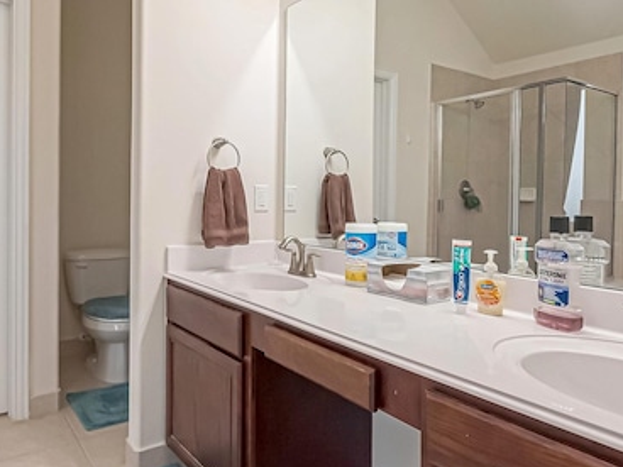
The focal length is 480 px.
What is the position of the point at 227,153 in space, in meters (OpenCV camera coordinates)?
(-0.36, -0.34, 1.99)

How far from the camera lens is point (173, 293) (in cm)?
180

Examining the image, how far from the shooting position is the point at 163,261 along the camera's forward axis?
1.85 meters

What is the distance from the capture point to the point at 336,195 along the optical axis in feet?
6.44

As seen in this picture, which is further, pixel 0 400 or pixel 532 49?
pixel 0 400

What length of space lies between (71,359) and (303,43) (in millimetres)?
2408

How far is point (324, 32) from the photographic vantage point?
6.40ft

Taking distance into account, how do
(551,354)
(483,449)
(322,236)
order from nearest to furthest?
(483,449), (551,354), (322,236)

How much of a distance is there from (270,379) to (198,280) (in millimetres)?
453

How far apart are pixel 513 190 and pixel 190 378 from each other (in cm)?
123

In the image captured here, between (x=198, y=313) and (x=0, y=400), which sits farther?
(x=0, y=400)

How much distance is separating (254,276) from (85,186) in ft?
6.06

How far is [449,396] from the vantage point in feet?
2.95

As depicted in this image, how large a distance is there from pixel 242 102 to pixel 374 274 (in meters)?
0.95

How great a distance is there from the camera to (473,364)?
929mm

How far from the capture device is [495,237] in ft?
4.79

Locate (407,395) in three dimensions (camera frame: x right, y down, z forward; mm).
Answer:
(180, 312, 987)

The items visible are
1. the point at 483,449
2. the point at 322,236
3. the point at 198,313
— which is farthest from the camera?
the point at 322,236

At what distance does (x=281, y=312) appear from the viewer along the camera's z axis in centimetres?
131

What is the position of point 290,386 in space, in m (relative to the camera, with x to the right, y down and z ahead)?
(-0.07, 0.47, 1.53)

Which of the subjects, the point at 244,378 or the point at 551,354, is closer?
the point at 551,354

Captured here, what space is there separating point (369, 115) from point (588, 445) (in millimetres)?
1313

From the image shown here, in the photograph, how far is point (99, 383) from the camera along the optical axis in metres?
2.67
